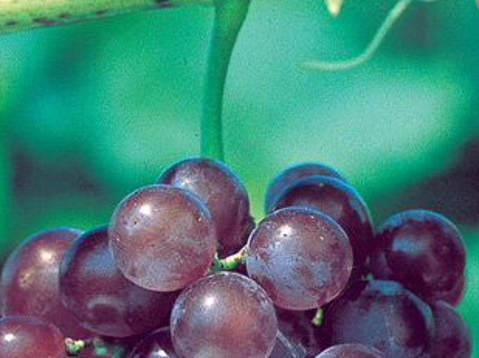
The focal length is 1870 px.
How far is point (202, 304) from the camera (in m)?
0.280
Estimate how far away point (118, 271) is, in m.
0.291
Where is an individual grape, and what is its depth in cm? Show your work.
Position in the image: (106, 290)
Opposite edges: (65, 251), (151, 329)
Span in pixels = √((151 − 65)² + (329 − 251)²) = 116 px
Actual span ≈ 1.8 cm
Depth = focal length × actual span / span in pixels = 1870 × 1.8 / 116 = 29.0 cm
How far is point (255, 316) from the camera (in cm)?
28.1
